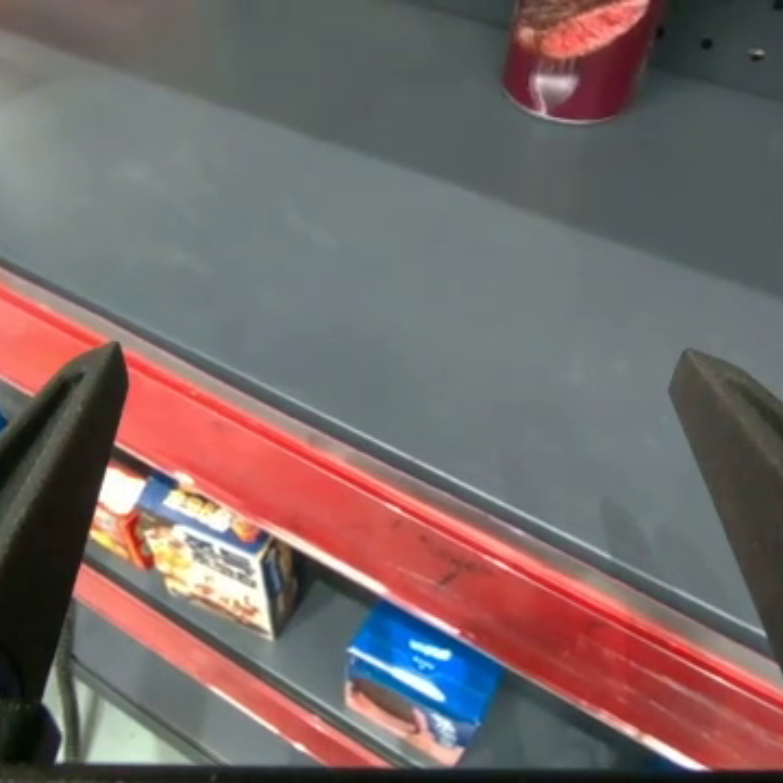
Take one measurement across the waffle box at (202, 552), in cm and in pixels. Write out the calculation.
Physical size ≈ 14.2 cm
Opposite edges: (140, 521), (293, 598)
Size in the image = √((293 − 140)² + (598 − 521)²) = 171 px
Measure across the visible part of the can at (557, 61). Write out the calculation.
Physical size ≈ 6.8 cm
Opposite edges: (507, 61), (644, 61)
Size in the image = 644 − 507 = 137 px
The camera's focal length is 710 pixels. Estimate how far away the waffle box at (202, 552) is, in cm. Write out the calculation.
Distance from the camera = focal length × physical size ÷ size in the image = 710 × 14.2 ÷ 171 = 59.0 cm
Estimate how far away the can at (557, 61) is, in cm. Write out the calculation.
Distance from the camera = focal length × physical size ÷ size in the image = 710 × 6.8 ÷ 137 = 35.2 cm
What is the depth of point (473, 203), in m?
0.336
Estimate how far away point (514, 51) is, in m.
0.361
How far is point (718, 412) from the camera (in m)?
0.107
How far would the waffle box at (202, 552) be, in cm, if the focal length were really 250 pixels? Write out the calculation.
Distance from the camera = focal length × physical size ÷ size in the image = 250 × 14.2 ÷ 171 = 20.8 cm
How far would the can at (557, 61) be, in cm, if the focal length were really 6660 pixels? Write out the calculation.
Distance from the camera = focal length × physical size ÷ size in the image = 6660 × 6.8 ÷ 137 = 330.6 cm
